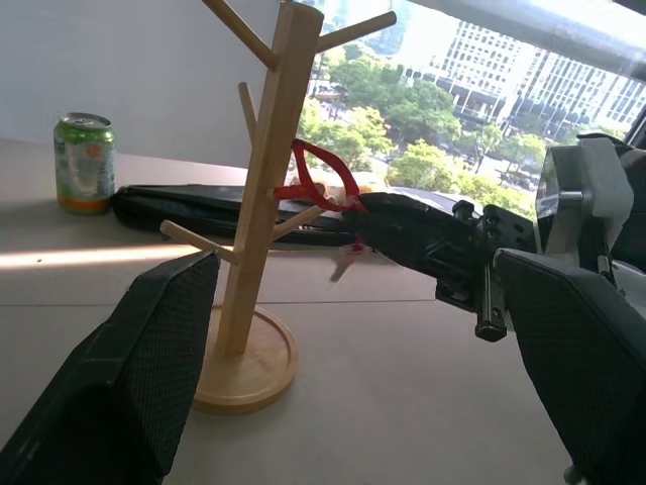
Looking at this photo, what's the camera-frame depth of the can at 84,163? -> 17.4 in
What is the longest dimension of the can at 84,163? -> 4.6 in
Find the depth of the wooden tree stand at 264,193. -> 9.5 in
